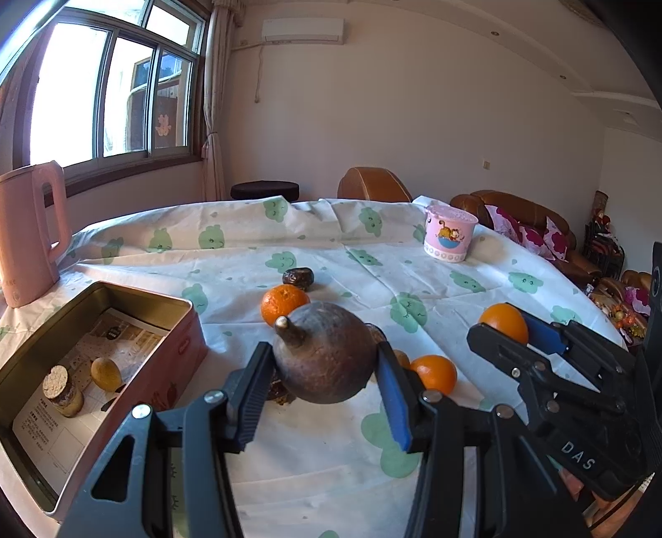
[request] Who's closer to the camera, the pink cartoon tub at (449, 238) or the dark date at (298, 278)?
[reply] The dark date.
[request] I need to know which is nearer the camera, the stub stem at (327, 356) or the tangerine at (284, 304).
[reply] The stub stem.
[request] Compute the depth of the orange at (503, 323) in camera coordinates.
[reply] Approx. 12.0 cm.
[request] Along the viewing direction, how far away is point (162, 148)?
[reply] Approx. 146.6 cm.
